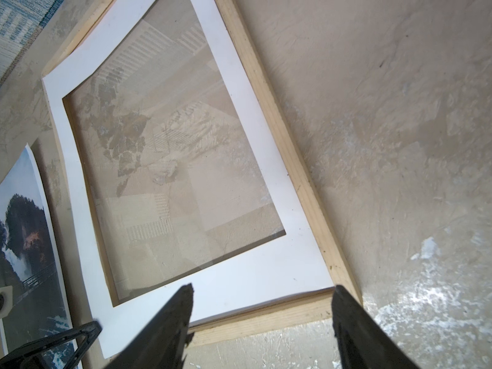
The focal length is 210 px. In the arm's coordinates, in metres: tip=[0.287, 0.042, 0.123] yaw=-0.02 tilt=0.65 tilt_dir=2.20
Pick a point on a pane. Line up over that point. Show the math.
Pane: at (186, 210)
Where the gripper would land: (308, 244)
Gap right in the image: about -0.145 m
Gap up in the image: about 0.024 m
Image right, in the arm's axes = (cos(yaw), sin(yaw)) = (cos(-0.02), sin(-0.02)) = (1.000, -0.020)
Image up, in the arm's axes = (-sin(yaw), cos(yaw)) = (0.020, 1.000)
Move = gap right * image right + gap up * image up = -0.145 * (1.000, -0.020) + 0.024 * (0.020, 1.000) = (-0.145, 0.027) m
Goal = tip + move = (0.287, 0.042) + (-0.145, 0.027) = (0.142, 0.069) m
Length of the move = sqrt((-0.145)^2 + 0.027^2) = 0.147 m
Lined up before the move (within 0.02 m)? 0.147 >= 0.02, so no
